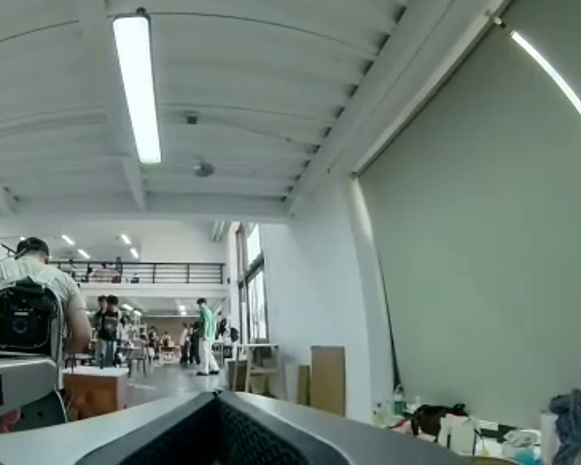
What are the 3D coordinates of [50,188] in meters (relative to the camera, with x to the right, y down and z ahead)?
(-2.769, -0.679, 1.952)

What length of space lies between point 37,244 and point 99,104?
4.307 ft

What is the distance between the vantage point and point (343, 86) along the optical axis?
1912mm

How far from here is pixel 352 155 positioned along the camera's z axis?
2.293m

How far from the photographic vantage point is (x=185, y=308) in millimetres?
4572

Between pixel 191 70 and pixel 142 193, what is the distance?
146.6 cm

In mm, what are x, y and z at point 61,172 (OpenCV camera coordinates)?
(-2380, -783, 1832)

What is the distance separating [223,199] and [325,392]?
2513mm

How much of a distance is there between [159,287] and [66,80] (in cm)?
403.8

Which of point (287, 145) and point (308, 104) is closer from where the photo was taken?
point (308, 104)

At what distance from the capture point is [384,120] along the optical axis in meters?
1.926

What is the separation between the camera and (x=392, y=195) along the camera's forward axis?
80.97 inches

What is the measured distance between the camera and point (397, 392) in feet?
5.203

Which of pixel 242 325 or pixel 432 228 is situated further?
pixel 242 325

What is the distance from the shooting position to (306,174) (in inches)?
110.34

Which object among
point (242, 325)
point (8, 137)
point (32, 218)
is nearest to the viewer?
point (8, 137)

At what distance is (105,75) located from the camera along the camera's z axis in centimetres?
112.0

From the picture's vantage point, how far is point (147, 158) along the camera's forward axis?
1.671m

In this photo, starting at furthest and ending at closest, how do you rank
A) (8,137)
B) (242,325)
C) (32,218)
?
1. (242,325)
2. (32,218)
3. (8,137)

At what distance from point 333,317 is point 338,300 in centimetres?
18.9

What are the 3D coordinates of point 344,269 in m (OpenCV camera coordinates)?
(0.494, 0.327, 2.214)

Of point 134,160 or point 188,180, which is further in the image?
point 188,180

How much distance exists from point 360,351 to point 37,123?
11.073 feet
